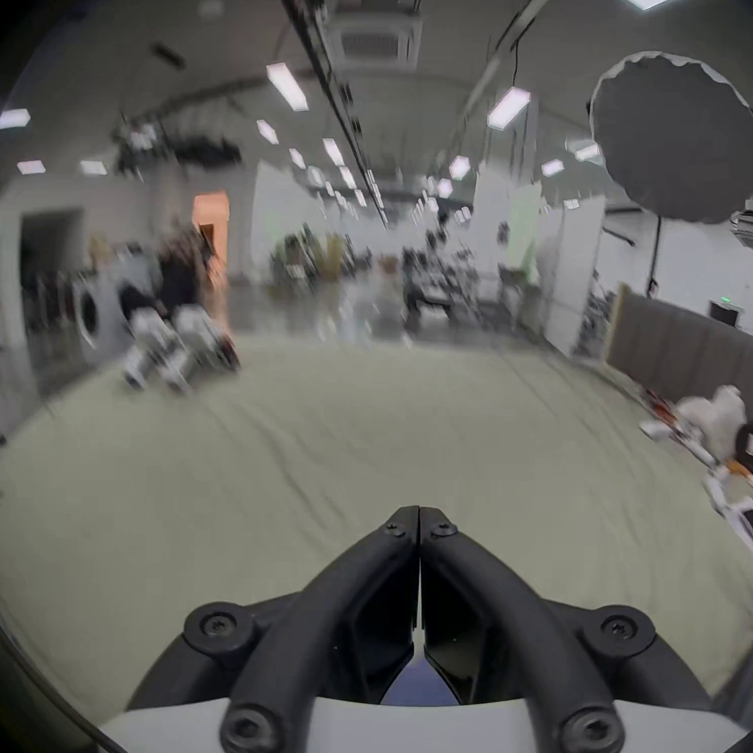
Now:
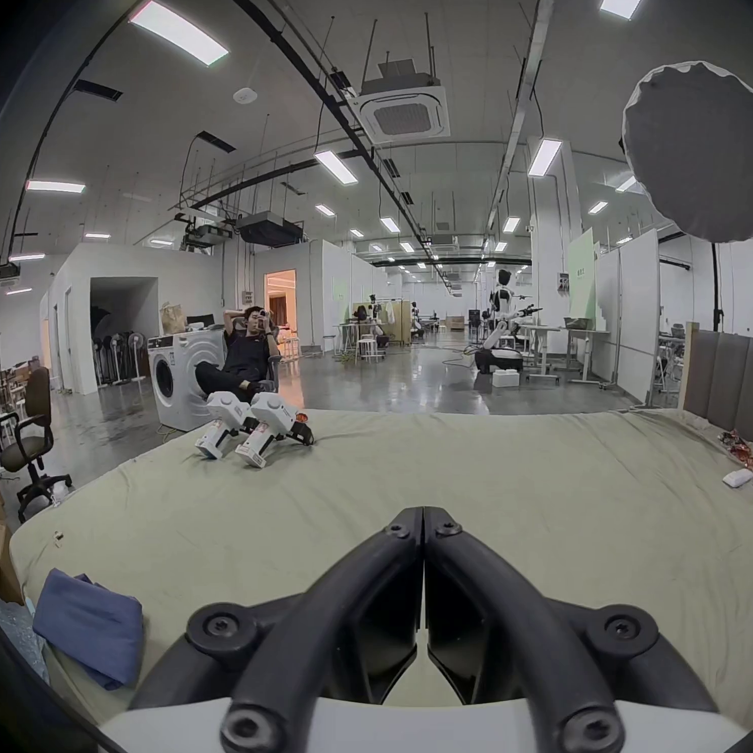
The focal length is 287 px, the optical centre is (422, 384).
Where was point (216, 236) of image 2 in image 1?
[151, 157]
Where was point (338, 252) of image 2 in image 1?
[274, 177]
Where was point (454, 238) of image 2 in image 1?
[398, 173]
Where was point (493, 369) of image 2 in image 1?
[423, 310]
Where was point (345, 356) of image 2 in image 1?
[273, 289]
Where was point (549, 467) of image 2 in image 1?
[469, 393]
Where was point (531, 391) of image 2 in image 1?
[458, 334]
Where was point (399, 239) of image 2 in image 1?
[340, 168]
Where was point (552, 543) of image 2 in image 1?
[469, 459]
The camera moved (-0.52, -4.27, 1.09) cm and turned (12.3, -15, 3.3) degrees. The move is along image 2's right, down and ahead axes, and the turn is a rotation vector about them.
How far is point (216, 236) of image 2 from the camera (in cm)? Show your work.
Match in image 1: (151, 157)
Lens distortion: too large to triangulate
Depth by eye ≈ 526.6 cm
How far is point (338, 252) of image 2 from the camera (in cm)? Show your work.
Match in image 1: (274, 177)
Lens distortion: too large to triangulate
Depth by eye ≈ 649.4 cm
